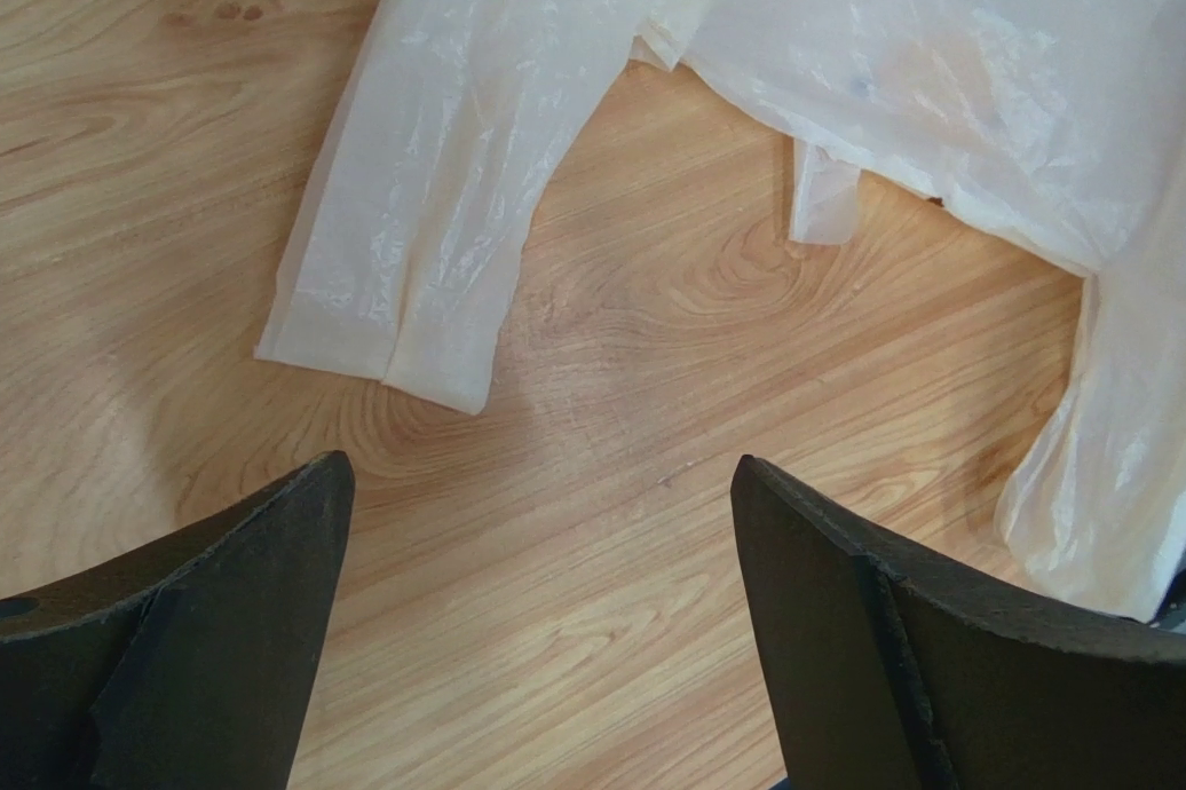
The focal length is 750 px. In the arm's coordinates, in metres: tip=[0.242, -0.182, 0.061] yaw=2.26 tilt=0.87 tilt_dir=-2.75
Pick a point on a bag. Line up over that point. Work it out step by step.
Bag: at (404, 292)
Where the gripper would land: (476, 445)
Offset right in the picture ≈ -0.019 m
Offset up in the picture ≈ 0.039 m
Picture right, in the arm's axes = (cos(yaw), sin(yaw)) = (cos(2.26), sin(2.26)) = (-0.636, 0.772)
Picture up, in the arm's axes = (-sin(yaw), cos(yaw)) = (-0.772, -0.636)
Move = offset right · picture right + offset up · picture up = -0.019 · (-0.636, 0.772) + 0.039 · (-0.772, -0.636) = (-0.018, -0.039) m
Goal = tip + move = (0.242, -0.182) + (-0.018, -0.039) = (0.224, -0.221) m
Length of the move = √((-0.018)² + (-0.039)²) = 0.043 m
Lined up already (within 0.02 m)? 0.043 ≥ 0.02, so no
